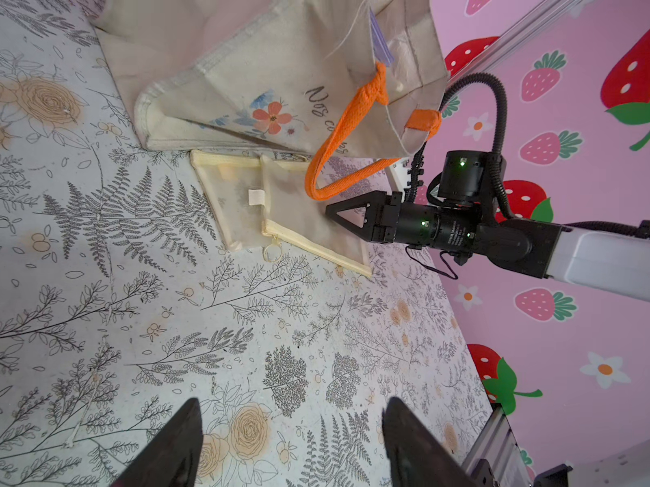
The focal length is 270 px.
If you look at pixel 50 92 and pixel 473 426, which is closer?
pixel 50 92

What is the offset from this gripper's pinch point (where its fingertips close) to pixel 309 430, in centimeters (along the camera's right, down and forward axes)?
(-0.8, 12.6, 18.0)

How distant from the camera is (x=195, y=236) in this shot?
264mm

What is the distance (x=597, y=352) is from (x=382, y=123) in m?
0.627

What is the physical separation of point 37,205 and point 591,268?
501 mm

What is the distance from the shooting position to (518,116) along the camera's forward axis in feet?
2.238

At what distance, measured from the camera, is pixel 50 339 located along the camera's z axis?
0.159m

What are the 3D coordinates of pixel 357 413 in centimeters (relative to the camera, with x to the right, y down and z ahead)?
(3.7, 19.4, 33.0)

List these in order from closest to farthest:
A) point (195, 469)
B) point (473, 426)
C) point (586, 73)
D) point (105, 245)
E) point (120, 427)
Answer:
point (195, 469) → point (120, 427) → point (105, 245) → point (473, 426) → point (586, 73)

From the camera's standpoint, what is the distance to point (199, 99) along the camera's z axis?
253 millimetres

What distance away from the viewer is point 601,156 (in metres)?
0.593

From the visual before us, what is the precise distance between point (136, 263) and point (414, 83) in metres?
0.396

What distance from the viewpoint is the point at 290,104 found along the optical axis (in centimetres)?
28.0

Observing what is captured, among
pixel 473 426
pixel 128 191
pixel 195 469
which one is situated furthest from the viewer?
pixel 473 426

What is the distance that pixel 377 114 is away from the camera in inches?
10.58

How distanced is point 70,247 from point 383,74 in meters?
0.266

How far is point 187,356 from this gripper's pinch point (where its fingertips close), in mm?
166

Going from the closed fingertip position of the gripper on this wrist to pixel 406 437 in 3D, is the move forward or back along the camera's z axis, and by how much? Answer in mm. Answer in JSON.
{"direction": "back", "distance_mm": 17}

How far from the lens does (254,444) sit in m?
0.229

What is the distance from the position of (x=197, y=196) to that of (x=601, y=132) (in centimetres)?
75.5

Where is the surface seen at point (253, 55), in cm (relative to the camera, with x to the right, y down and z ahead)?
(-5.9, -14.3, 22.1)

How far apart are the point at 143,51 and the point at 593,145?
784mm

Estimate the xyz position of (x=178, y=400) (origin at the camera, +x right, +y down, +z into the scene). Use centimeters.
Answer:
(-11.5, 11.5, 19.9)

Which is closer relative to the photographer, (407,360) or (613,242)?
(613,242)

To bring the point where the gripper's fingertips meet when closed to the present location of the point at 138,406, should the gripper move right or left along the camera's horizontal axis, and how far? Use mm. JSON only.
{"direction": "left", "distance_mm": 125}

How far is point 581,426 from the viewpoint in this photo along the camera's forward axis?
0.575m
